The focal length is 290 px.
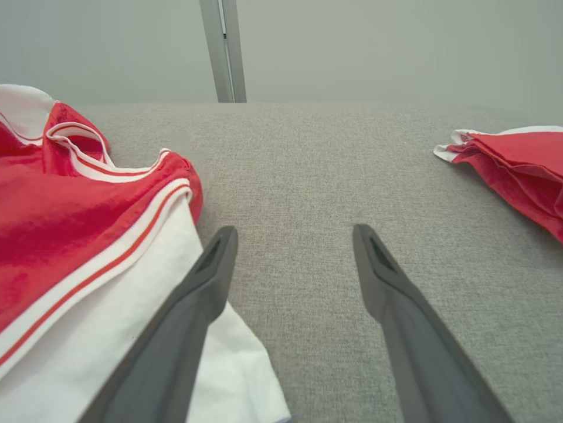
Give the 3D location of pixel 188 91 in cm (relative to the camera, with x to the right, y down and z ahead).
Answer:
(-23.4, -30.1, 72.2)

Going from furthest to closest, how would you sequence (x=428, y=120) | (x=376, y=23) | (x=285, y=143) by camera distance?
(x=376, y=23), (x=428, y=120), (x=285, y=143)

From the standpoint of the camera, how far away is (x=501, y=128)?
0.329 metres

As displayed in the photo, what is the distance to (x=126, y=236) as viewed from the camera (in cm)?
15.3

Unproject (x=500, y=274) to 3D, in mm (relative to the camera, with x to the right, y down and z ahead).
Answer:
(136, 39, 175)

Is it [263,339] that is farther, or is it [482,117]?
[482,117]

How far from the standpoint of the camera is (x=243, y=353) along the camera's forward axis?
14.0 cm

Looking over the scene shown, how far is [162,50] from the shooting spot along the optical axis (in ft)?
2.177

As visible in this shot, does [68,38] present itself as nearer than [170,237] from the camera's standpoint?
No

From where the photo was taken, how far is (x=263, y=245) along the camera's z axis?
19.4 cm

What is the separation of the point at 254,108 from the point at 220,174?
0.564 feet

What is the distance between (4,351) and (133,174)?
137mm

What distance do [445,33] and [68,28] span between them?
0.847m

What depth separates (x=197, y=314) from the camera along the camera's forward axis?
75 mm

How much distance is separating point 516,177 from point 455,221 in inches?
2.09

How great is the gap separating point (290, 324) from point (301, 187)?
115 millimetres

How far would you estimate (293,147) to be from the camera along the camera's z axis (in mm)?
289

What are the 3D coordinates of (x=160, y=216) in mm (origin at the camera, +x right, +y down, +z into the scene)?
(-62, 3, 147)

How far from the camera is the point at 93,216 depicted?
175 millimetres

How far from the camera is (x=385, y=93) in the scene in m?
0.692

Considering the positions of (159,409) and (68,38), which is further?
(68,38)

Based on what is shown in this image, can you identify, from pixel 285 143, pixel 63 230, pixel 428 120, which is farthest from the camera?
pixel 428 120

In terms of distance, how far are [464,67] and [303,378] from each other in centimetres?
75.7
